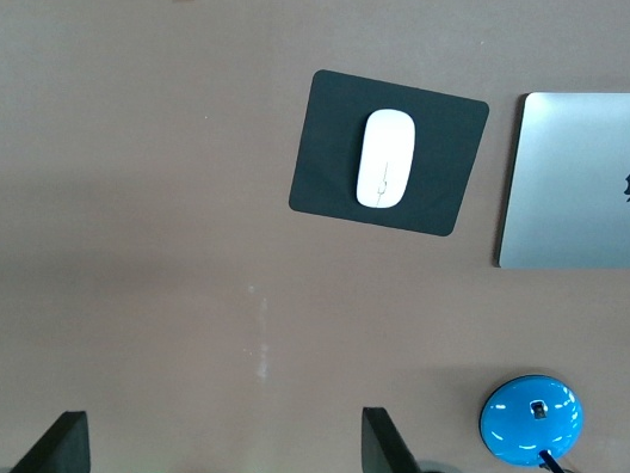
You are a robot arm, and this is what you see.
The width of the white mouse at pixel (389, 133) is six centimetres.
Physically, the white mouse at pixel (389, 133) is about eleven centimetres in length.
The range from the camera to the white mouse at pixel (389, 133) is fifty-two centimetres.
